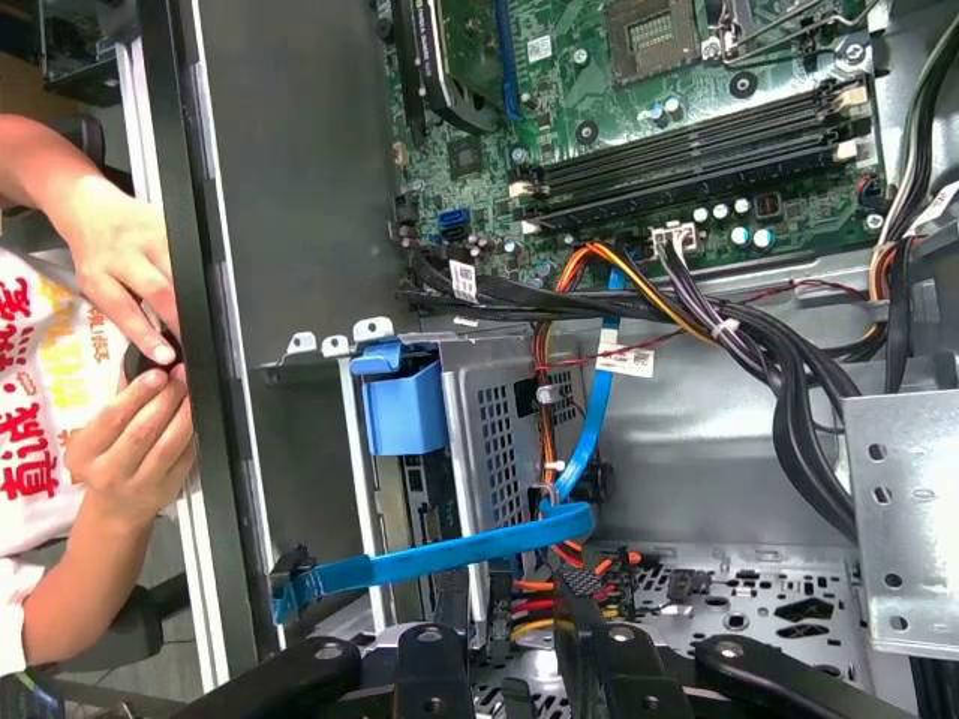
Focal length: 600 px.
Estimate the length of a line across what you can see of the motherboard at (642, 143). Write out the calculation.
True size ≈ 24.7 cm
Opposite edges: (394, 143), (877, 143)
Size in pixels = 877 − 394 = 483 px
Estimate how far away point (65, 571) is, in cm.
55.8
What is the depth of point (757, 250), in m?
0.271
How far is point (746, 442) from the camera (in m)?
0.297
